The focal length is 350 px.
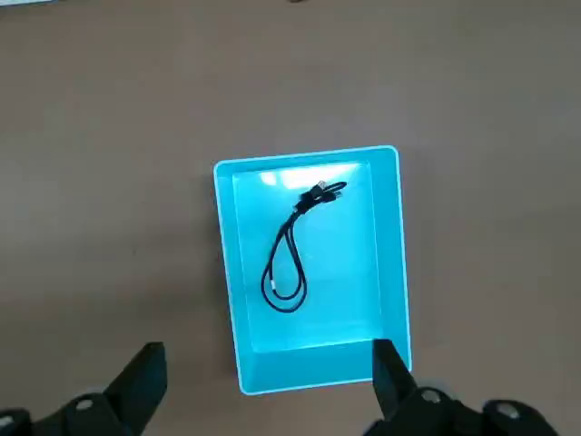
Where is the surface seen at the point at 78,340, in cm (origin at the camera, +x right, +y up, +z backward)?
(-34.5, -19.5, -56.4)

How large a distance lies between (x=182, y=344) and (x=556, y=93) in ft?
2.389

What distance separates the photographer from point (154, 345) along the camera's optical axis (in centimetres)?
14.1

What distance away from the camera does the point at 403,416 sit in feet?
0.288

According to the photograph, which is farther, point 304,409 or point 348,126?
point 304,409

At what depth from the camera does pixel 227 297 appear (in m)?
0.569

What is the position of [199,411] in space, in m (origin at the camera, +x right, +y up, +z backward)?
(-0.155, -0.322, -0.585)

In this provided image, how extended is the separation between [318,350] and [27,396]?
47.8cm

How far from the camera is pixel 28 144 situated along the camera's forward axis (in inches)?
20.99

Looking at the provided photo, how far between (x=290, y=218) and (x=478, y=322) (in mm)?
365

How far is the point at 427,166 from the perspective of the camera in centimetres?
56.3

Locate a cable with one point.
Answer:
(291, 247)

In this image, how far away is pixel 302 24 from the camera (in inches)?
21.04

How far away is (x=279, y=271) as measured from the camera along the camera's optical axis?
56.7cm

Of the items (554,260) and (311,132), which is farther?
(554,260)

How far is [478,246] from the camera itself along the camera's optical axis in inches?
22.77

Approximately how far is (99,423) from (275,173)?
1.582 feet
